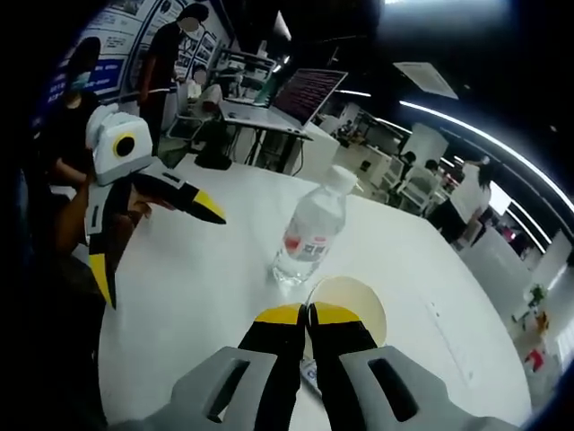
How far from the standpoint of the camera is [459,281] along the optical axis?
1.810ft

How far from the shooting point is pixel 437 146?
3493mm

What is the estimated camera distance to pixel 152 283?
0.170m

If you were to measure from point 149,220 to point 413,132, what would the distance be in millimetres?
4986

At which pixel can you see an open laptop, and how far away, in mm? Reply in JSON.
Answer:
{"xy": [309, 94], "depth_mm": 539}

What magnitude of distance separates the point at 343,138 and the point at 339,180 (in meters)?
4.994

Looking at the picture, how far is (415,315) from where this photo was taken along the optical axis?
12.50 inches

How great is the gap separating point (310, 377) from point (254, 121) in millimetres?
551

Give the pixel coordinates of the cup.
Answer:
[354,310]

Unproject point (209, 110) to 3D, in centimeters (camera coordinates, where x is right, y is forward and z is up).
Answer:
(-97.9, 155.5, 112.4)

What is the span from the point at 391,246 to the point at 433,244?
0.379 metres

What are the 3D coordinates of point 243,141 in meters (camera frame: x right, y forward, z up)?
(-0.590, 1.672, 0.761)

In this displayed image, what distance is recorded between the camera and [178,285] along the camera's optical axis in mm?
188

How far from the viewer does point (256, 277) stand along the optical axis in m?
0.256

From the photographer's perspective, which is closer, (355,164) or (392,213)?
(392,213)

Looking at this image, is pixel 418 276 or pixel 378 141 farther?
pixel 378 141

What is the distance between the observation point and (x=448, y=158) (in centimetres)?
338.2

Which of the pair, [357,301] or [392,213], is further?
[392,213]

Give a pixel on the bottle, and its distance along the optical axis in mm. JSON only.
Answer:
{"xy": [309, 235], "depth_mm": 208}

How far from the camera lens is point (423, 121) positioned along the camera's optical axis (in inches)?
137.06
